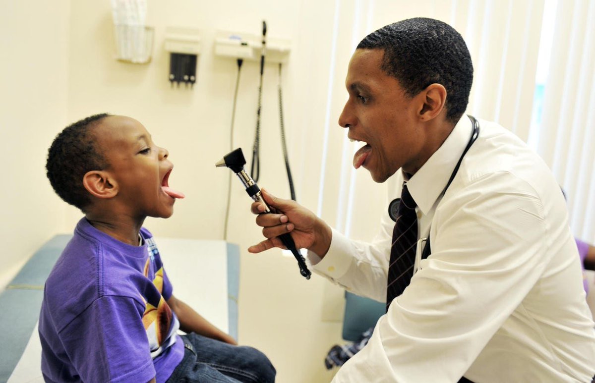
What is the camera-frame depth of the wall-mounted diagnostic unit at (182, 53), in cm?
218.2
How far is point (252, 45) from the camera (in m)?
2.180
